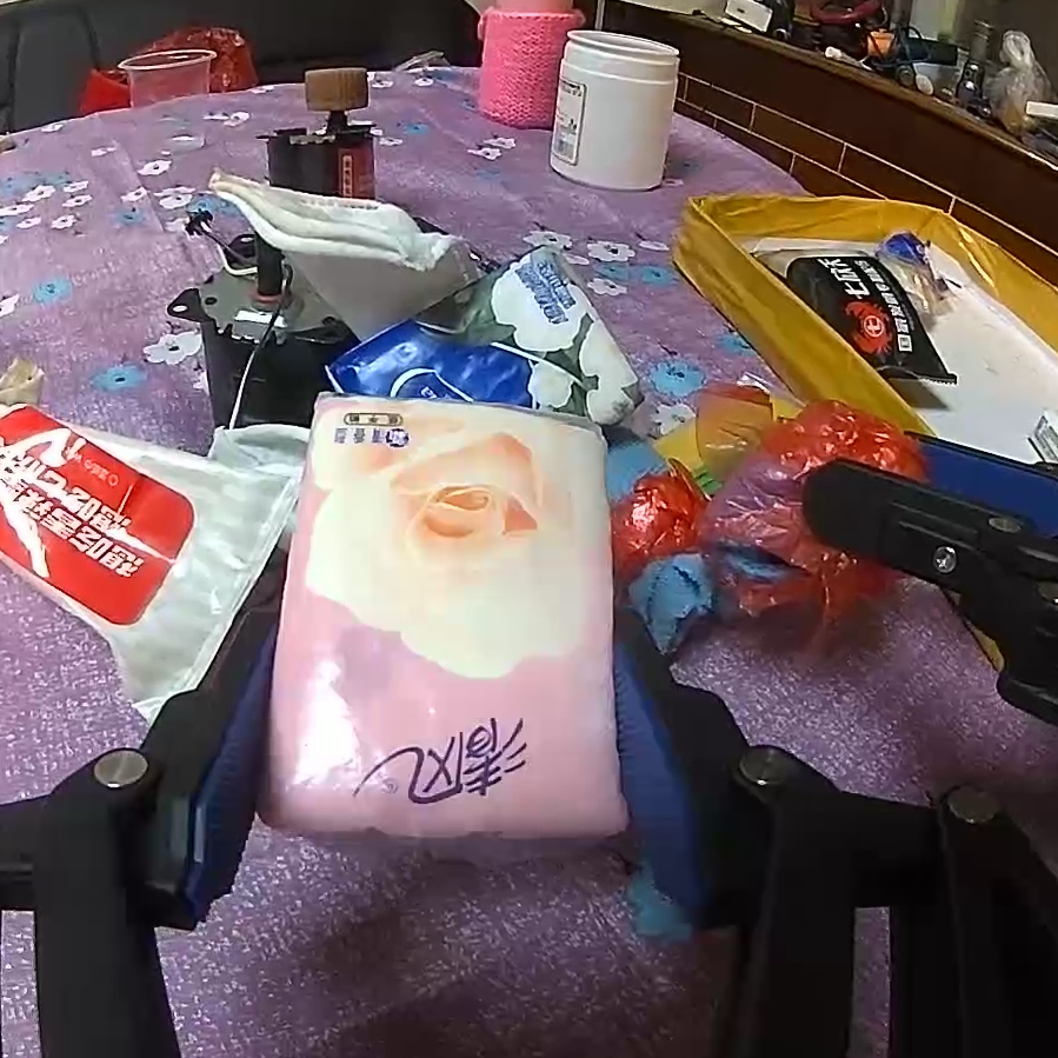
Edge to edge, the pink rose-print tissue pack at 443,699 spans 5.0 centimetres.
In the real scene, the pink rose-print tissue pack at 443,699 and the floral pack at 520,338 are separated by 11.6 centimetres, point to point.
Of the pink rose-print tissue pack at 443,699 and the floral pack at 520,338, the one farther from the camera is the floral pack.
